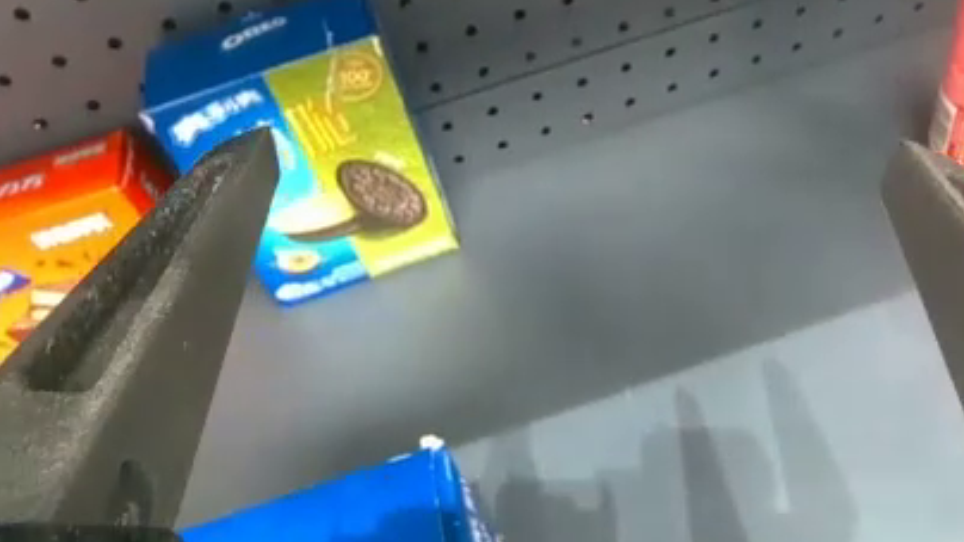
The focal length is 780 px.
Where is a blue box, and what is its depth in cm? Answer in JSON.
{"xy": [287, 70], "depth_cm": 31.1}
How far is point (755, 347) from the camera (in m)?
0.344
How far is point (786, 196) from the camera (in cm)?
40.1
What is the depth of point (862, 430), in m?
0.309
